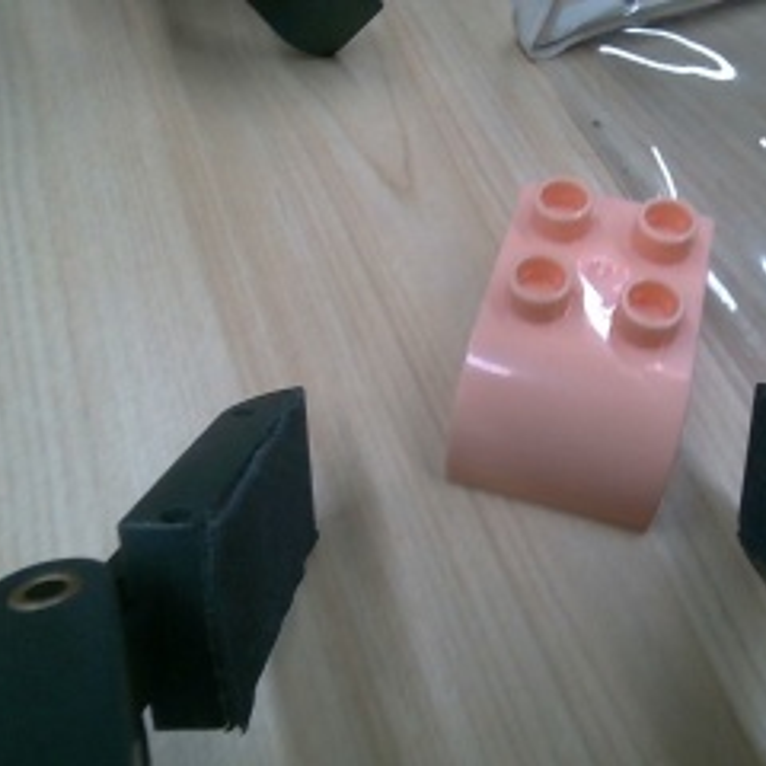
The physical length of the pink brick comes to roughly 50 mm.
The pink brick appears at a camera distance of 95 mm.
The pink brick has a width of 31 mm.
